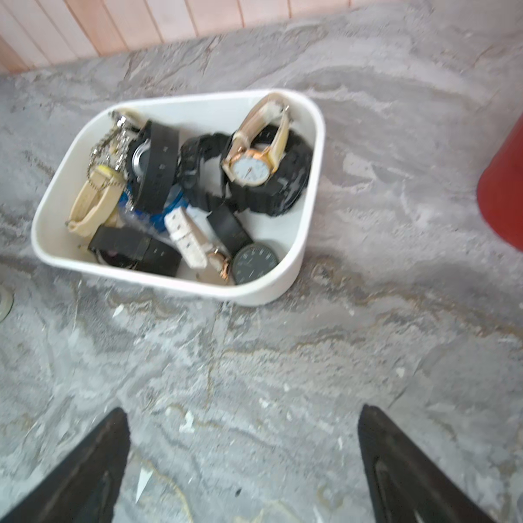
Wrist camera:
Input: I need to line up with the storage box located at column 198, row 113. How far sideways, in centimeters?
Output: 4.7 cm left
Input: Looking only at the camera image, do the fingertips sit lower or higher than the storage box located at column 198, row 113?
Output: lower
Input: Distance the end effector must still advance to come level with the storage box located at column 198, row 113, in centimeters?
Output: 23.5 cm
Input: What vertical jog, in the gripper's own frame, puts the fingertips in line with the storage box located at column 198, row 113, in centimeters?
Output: 7.9 cm up
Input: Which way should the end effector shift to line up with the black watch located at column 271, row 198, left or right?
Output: right
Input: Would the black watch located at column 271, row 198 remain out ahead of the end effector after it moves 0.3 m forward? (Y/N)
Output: N
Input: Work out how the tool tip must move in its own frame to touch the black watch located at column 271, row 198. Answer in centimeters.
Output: 1.6 cm right, 2.5 cm up, 15.9 cm forward
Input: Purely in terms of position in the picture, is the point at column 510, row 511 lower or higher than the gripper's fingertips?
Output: lower
